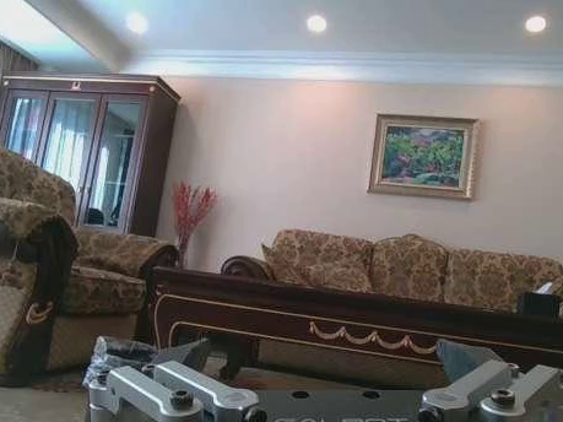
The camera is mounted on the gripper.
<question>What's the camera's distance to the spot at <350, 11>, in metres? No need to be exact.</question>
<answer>I'd say 3.45m.</answer>
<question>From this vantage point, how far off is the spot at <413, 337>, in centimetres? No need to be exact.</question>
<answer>Roughly 155cm from the viewpoint.</answer>
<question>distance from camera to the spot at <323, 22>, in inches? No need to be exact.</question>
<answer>It's 143in away.</answer>
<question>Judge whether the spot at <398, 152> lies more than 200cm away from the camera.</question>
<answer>Yes.</answer>
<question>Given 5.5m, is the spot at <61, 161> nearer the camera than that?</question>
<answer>Yes.</answer>
